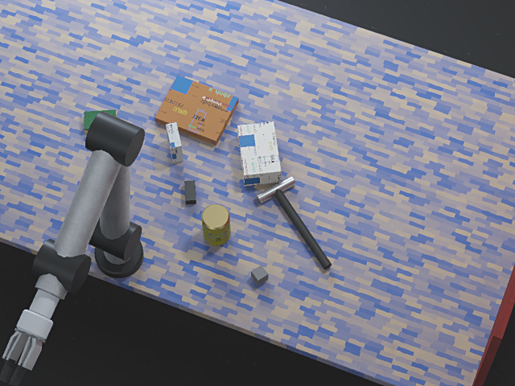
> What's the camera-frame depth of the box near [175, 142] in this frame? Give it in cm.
381 cm
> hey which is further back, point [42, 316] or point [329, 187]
Point [329, 187]
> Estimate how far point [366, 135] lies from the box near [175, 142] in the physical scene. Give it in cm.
53 cm
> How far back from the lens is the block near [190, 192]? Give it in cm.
381 cm
